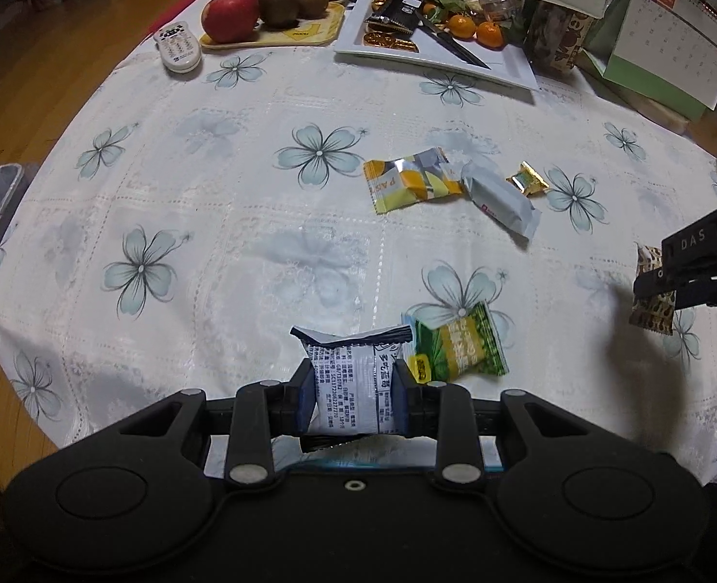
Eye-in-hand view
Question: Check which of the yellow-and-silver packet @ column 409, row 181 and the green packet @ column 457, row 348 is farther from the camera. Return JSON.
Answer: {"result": "yellow-and-silver packet"}

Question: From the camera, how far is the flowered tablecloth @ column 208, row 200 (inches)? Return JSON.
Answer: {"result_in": 10.8}

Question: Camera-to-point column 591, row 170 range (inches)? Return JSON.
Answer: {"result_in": 12.5}

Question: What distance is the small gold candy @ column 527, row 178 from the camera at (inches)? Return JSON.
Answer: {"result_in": 11.1}

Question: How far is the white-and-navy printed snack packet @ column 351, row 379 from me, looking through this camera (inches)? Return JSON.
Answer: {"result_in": 5.8}

